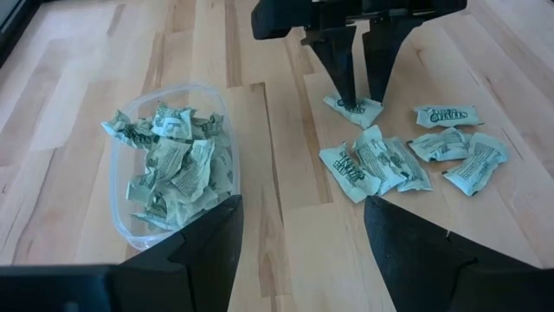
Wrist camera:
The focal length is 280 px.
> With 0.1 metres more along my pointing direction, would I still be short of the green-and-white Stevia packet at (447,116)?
yes
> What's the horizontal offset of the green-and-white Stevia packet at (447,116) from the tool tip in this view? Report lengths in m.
right by 0.143 metres
